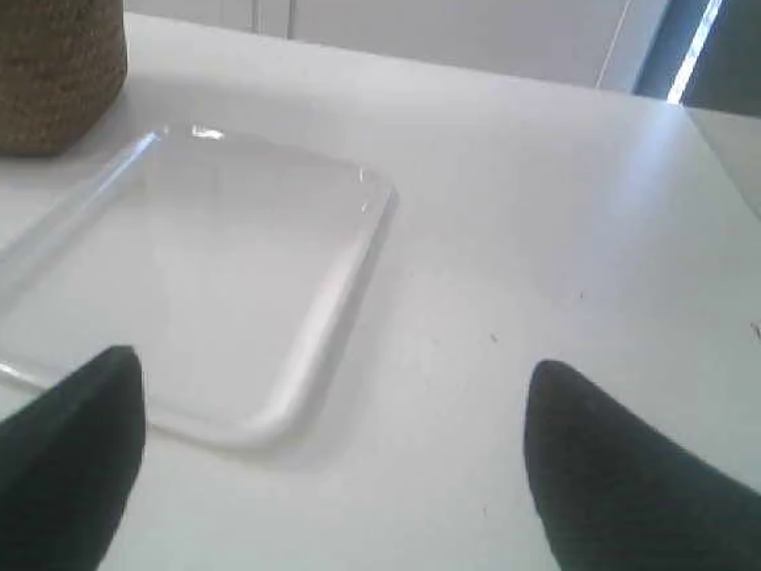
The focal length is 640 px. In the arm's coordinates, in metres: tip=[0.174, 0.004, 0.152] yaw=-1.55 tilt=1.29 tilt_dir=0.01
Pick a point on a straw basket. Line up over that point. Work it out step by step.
Straw basket: pixel (13, 47)
Where the gripper would land: below the picture
Error right in the picture ≈ -0.200 m
Error up in the picture ≈ 0.321 m
Picture right, in the arm's axes = (cos(yaw), sin(yaw)) = (cos(-1.55), sin(-1.55)) = (0.021, -1.000)
Picture up, in the arm's axes = (-sin(yaw), cos(yaw)) = (1.000, 0.021)
Move = error right × picture right + error up × picture up = -0.200 × (0.021, -1.000) + 0.321 × (1.000, 0.021) = (0.317, 0.207) m
New position = tip + move = (0.174, 0.004) + (0.317, 0.207) = (0.491, 0.211) m
Length of the move = √(0.317² + 0.207²) = 0.379 m
Lined up to begin with (within 0.02 m)? 0.379 ≥ 0.02, so no
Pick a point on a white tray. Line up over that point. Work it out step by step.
White tray: pixel (185, 257)
Where the gripper would land: below the picture
Error right in the picture ≈ -0.083 m
Error up in the picture ≈ 0.230 m
Picture right, in the arm's axes = (cos(yaw), sin(yaw)) = (cos(-1.55), sin(-1.55)) = (0.021, -1.000)
Picture up, in the arm's axes = (-sin(yaw), cos(yaw)) = (1.000, 0.021)
Move = error right × picture right + error up × picture up = -0.083 × (0.021, -1.000) + 0.230 × (1.000, 0.021) = (0.228, 0.088) m
New position = tip + move = (0.174, 0.004) + (0.228, 0.088) = (0.402, 0.092) m
Length of the move = √(0.228² + 0.088²) = 0.244 m
Lined up to begin with (within 0.02 m)? 0.244 ≥ 0.02, so no
